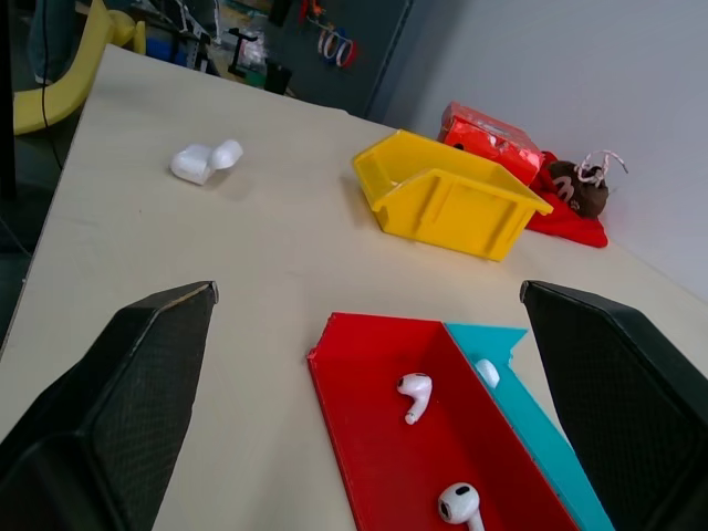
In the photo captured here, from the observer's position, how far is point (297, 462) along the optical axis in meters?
0.196

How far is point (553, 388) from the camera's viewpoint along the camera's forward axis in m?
0.087

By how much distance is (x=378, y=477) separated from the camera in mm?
204

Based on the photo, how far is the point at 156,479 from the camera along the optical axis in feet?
0.223

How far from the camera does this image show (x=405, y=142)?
50.8cm

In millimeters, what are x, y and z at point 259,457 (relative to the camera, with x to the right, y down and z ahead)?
(-40, 87, 192)

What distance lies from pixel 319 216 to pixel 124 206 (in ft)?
0.559

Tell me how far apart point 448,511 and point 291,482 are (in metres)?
0.072

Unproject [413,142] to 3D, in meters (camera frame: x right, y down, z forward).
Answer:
(0.072, -0.138, 0.511)

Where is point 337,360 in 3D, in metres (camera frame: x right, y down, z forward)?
(-0.008, 0.058, 0.258)

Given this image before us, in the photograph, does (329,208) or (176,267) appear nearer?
(176,267)

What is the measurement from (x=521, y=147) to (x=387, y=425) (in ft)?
2.008

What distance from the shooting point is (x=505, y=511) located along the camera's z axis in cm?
20.8

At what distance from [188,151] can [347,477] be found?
302 mm

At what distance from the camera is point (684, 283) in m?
0.722

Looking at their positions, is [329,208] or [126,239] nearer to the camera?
[126,239]

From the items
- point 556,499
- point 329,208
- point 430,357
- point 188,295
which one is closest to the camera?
point 188,295

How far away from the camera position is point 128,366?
2.42 inches

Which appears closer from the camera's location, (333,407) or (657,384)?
(657,384)

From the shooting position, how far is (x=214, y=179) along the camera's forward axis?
0.404 m

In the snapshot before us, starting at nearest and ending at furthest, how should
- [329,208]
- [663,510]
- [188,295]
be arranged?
[663,510], [188,295], [329,208]

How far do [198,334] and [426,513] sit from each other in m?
0.159

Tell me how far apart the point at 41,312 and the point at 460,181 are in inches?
13.54
